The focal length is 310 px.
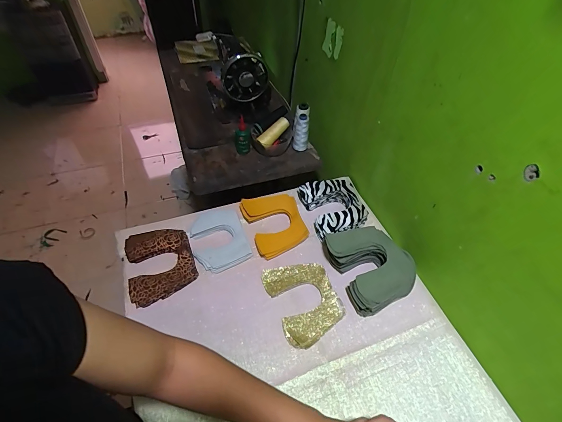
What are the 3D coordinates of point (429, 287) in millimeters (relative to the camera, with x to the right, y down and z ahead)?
(314, 161, 647)

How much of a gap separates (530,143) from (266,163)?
0.62 m

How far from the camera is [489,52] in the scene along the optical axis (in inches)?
17.16

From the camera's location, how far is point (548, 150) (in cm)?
38.4

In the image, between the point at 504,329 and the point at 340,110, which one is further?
the point at 340,110

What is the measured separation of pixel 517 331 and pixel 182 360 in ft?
1.65

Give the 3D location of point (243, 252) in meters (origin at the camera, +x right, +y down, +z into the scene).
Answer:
(-0.086, 0.095, 0.692)

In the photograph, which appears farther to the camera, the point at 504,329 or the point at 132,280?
the point at 132,280

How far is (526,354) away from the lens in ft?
1.56

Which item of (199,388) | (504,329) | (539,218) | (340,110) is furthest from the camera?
(340,110)

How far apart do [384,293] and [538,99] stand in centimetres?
38.3

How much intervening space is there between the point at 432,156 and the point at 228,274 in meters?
0.48

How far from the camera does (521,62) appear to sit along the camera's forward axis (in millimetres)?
401

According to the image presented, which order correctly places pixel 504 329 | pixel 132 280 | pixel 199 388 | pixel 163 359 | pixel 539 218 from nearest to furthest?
pixel 163 359
pixel 199 388
pixel 539 218
pixel 504 329
pixel 132 280

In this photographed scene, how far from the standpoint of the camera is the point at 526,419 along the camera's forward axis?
1.625 feet

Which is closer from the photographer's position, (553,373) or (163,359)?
(163,359)

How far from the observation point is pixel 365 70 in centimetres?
73.6

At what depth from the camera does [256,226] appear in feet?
2.51

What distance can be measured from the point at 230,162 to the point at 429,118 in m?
0.55

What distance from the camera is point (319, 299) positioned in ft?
2.07

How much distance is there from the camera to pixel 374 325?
613 millimetres

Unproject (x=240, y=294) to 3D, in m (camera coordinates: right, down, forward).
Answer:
(-0.086, 0.176, 0.647)

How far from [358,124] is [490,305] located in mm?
513
